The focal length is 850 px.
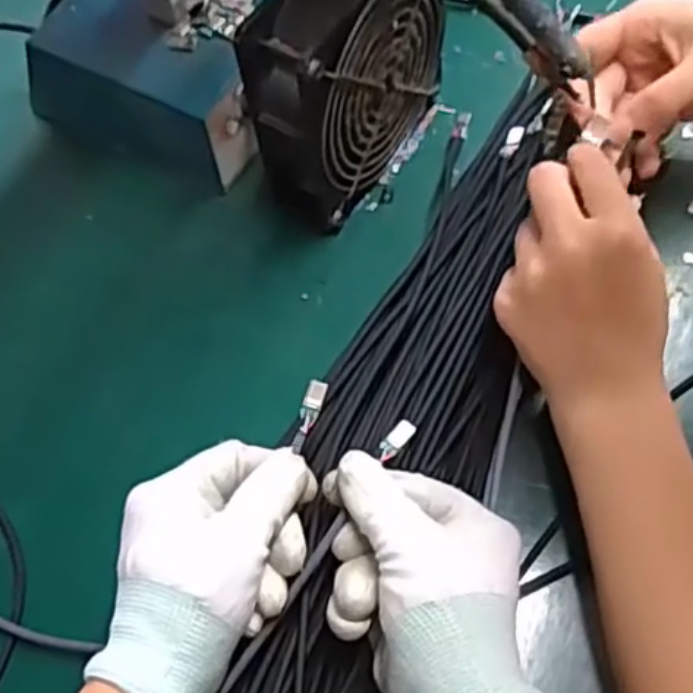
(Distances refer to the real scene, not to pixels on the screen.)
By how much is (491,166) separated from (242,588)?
0.874 ft

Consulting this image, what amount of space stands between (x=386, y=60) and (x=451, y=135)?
0.08 metres

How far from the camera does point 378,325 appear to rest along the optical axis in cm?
42.8

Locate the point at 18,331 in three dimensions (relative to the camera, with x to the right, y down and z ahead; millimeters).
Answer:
(-178, -7, 475)

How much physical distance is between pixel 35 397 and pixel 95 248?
0.10 meters

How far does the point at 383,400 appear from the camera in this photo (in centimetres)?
41.1

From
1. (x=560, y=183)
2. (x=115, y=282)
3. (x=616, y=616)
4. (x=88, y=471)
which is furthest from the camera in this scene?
(x=115, y=282)

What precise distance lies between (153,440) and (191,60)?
21.2cm

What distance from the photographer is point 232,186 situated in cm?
50.7

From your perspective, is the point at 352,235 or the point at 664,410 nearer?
the point at 664,410

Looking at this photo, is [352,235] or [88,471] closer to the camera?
[88,471]

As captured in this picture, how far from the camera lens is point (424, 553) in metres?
0.32

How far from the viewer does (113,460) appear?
43.6 cm

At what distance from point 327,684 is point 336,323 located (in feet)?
0.63

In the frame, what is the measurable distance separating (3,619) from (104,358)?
0.14m

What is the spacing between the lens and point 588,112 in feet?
1.40

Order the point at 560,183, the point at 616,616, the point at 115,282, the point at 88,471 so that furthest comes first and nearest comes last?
1. the point at 115,282
2. the point at 88,471
3. the point at 560,183
4. the point at 616,616

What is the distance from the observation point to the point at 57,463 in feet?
1.42

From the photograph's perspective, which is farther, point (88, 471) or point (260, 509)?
point (88, 471)

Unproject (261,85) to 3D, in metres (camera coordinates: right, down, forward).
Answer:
(-0.040, -0.123, 0.428)

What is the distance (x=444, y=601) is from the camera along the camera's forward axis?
1.000 ft

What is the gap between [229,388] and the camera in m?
0.46

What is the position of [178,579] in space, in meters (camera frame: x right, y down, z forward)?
(-0.063, 0.088, 0.315)
